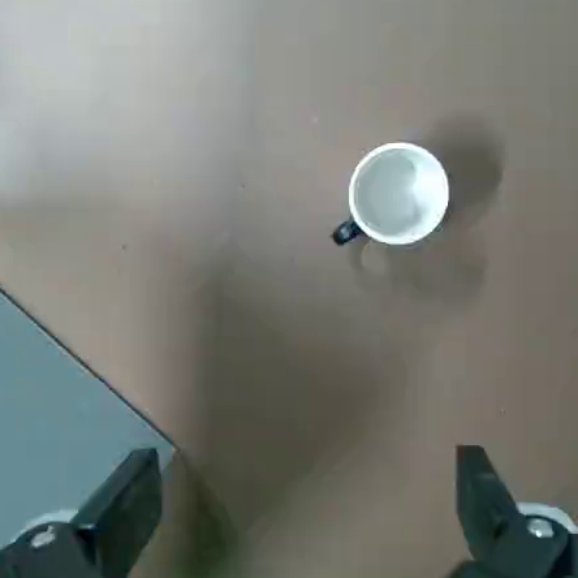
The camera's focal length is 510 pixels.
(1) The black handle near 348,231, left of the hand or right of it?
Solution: Right.
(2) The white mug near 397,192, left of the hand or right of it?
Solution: Right.
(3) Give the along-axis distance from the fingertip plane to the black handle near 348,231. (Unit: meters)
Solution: 0.356 meters.
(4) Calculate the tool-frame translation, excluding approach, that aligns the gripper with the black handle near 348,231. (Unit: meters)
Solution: 0.015 meters right, 0.058 meters up.
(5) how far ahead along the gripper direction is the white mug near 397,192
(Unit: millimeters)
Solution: 419 millimeters.
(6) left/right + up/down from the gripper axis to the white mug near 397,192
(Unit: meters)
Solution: 0.071 meters right, 0.100 meters up.
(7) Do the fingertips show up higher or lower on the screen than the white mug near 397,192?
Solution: Lower.
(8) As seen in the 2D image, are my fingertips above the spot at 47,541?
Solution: Yes.
